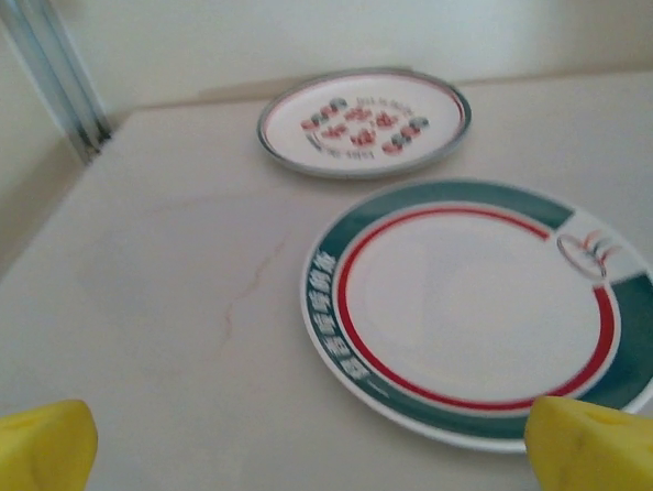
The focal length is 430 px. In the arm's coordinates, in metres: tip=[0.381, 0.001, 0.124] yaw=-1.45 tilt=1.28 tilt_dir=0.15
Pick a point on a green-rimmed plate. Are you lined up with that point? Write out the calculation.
Green-rimmed plate: at (461, 299)
Going straight down, the gripper lands: below the picture
Error right in the picture ≈ 0.074 m
Error up in the picture ≈ 0.115 m
Picture right, in the arm's axes = (cos(yaw), sin(yaw)) = (cos(-1.45), sin(-1.45)) = (0.121, -0.993)
Picture up, in the arm's axes = (-sin(yaw), cos(yaw)) = (0.993, 0.121)
Move = error right * picture right + error up * picture up = 0.074 * (0.121, -0.993) + 0.115 * (0.993, 0.121) = (0.123, -0.060) m
Goal = tip + move = (0.381, 0.001) + (0.123, -0.060) = (0.504, -0.059) m
Length of the move = sqrt(0.123^2 + (-0.060)^2) = 0.137 m
Lined up (within 0.02 m)? 0.137 >= 0.02, so no
